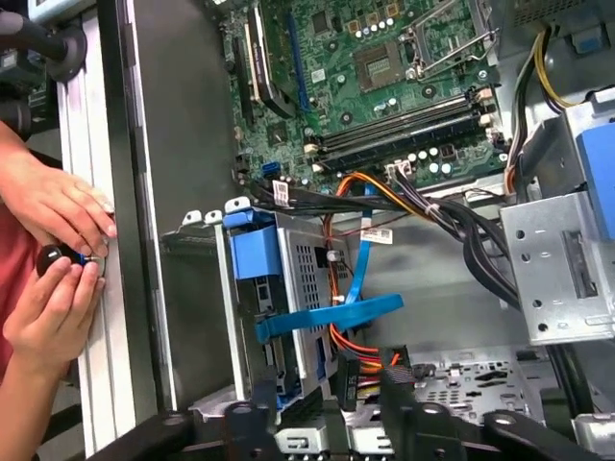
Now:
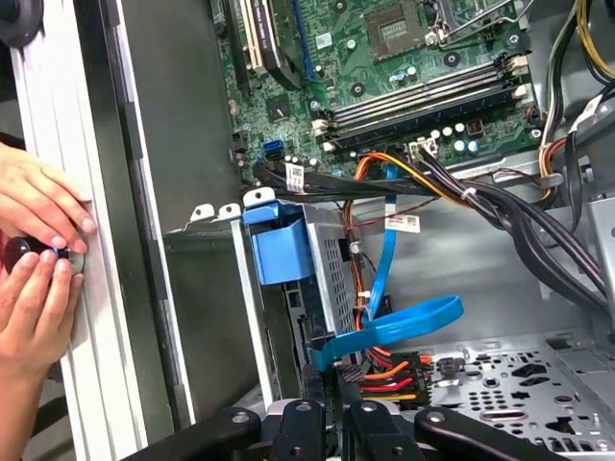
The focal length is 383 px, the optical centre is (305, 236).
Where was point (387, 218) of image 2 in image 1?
[363, 230]
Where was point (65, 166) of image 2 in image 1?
[94, 183]
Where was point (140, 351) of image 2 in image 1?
[134, 333]
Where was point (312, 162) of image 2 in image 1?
[304, 182]
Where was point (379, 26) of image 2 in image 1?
[365, 63]
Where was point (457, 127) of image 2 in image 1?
[432, 151]
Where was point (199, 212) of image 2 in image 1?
[189, 217]
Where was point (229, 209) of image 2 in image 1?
[213, 215]
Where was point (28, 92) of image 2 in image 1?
[68, 119]
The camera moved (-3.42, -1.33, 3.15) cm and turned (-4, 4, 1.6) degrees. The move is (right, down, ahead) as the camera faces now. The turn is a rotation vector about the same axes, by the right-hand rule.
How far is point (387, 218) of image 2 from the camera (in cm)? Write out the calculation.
Match in image 1: (363, 230)
Lens distortion: small
Without the rotation = (363, 230) rotated by (4, -4, -1.6) degrees = (335, 202)
Shift in x = 335 - 387 = -52 px
Pixels from centre = 335 - 305 = 30 px
Depth = (focal length × move right - pixels from centre × move ahead) / shift = (383 × (-3.42) - 30 × 3.15) / (-52) = (-1309.86 - 94.5) / (-52) = -1404.36 / (-52) = 27.0 cm
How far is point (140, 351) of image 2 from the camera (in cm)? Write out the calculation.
Match in image 1: (134, 333)
Lens distortion: small
Without the rotation = (134, 333) rotated by (4, -4, -1.6) degrees = (106, 313)
Shift in y = 313 - 351 = -38 px
Pixels from centre = 313 - 236 = 77 px
Depth = (focal length × move down - pixels from centre × move ahead) / shift = (383 × (-1.33) - 77 × 3.15) / (-38) = (-509.39 - 242.55) / (-38) = -751.94 / (-38) = 19.8 cm
